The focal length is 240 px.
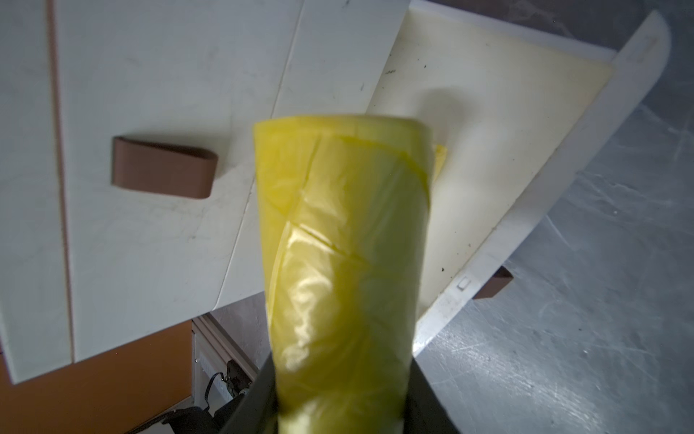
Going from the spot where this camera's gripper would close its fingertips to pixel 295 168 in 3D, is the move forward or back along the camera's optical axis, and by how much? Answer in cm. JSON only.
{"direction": "back", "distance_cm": 3.5}

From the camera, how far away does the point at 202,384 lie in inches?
24.56

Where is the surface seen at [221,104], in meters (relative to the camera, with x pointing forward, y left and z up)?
(0.118, 0.058, 0.049)

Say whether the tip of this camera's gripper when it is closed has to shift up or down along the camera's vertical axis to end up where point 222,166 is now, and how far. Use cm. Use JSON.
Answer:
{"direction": "up", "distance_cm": 7.5}

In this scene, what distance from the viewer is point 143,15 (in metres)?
0.087

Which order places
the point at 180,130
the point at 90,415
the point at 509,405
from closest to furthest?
the point at 180,130
the point at 509,405
the point at 90,415

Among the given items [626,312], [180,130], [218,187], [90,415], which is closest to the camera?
[180,130]

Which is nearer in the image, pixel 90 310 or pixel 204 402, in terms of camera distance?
pixel 90 310

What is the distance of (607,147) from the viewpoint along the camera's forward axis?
160 millimetres

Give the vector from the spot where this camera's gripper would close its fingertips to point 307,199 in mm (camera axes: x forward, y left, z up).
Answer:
(-35, 9, 54)

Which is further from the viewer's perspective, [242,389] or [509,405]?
[509,405]

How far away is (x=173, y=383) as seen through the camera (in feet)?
2.129

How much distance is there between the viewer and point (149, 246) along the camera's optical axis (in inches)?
5.14

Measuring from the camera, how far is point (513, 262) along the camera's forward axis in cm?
19.6

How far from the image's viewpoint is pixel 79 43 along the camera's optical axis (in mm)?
80

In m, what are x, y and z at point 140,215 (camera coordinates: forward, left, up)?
(0.120, 0.099, -0.001)

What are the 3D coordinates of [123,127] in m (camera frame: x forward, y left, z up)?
(0.098, 0.088, 0.032)

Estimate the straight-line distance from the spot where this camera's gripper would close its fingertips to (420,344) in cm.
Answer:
9.5

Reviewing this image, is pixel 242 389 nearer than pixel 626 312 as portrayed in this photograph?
Yes

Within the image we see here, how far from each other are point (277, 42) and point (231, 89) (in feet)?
0.104

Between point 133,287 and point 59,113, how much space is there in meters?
0.090

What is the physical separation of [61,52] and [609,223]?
0.288 metres

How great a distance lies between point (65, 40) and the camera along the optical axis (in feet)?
0.256

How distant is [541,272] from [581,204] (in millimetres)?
53

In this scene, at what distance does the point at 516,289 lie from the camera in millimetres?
196

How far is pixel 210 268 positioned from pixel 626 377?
0.939 ft

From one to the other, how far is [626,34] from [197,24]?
0.246 meters
